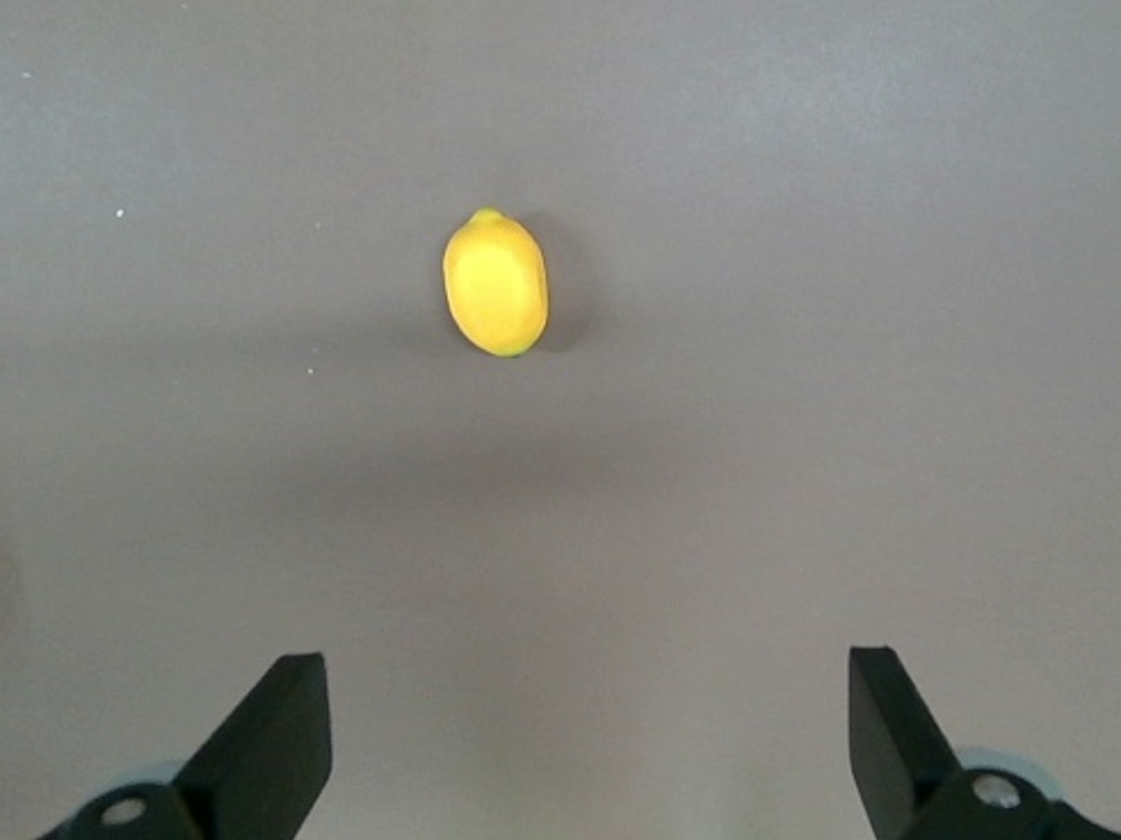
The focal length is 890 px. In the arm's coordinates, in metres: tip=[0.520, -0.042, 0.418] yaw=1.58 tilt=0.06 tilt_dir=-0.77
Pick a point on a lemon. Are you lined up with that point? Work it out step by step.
Lemon: at (492, 259)
Spot straight below the gripper: (653, 330)
Error right in the picture ≈ -0.092 m
Error up in the picture ≈ 0.052 m
Picture right, in the arm's axes = (cos(yaw), sin(yaw)) = (cos(1.58), sin(1.58)) = (-0.009, 1.000)
Picture up, in the arm's axes = (-sin(yaw), cos(yaw)) = (-1.000, -0.009)
Move = error right × picture right + error up × picture up = -0.092 × (-0.009, 1.000) + 0.052 × (-1.000, -0.009) = (-0.051, -0.092) m
Target = tip + move = (0.520, -0.042) + (-0.051, -0.092) = (0.469, -0.134) m
Length of the move = √((-0.051)² + (-0.092)²) = 0.105 m
Lined up (within 0.02 m)? 0.105 ≥ 0.02, so no
